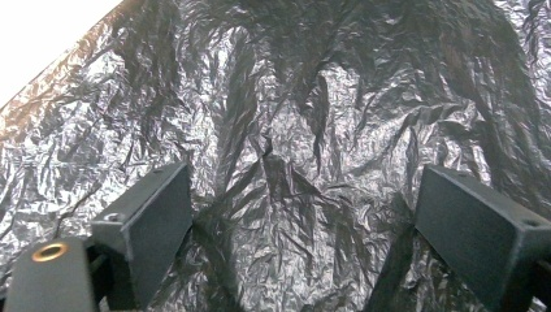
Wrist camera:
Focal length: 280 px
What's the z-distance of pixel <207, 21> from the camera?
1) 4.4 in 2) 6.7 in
2
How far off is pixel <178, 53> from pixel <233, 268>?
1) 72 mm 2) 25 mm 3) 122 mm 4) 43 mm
3
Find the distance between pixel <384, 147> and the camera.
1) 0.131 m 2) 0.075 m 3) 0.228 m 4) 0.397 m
1
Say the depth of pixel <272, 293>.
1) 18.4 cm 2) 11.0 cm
2
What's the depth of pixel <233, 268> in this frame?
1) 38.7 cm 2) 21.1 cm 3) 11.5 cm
3
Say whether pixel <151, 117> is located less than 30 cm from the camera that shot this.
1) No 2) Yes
2
